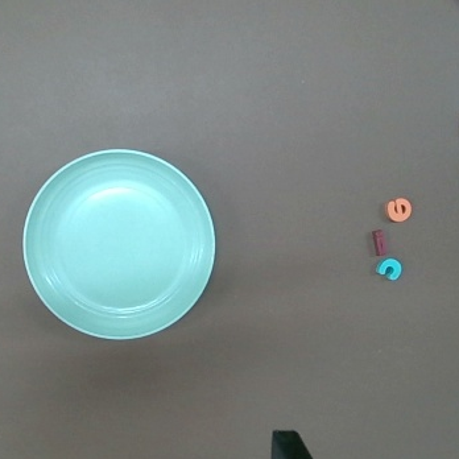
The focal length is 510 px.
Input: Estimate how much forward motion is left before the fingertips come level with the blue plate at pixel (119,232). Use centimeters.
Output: 38.9 cm
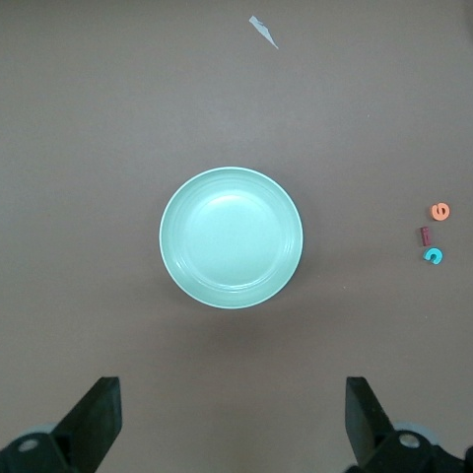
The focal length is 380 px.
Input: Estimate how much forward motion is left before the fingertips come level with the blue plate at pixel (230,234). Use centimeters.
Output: 38.9 cm
